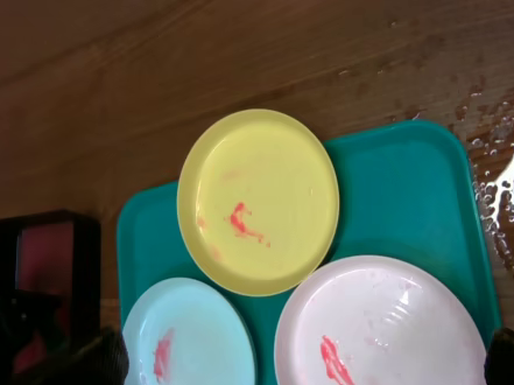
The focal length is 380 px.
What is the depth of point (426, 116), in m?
0.349
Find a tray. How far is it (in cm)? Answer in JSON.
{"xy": [409, 214], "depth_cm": 34.3}
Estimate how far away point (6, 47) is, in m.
0.661
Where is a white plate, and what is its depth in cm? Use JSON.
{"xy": [371, 309], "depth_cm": 34.1}
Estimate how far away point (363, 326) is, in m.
0.344
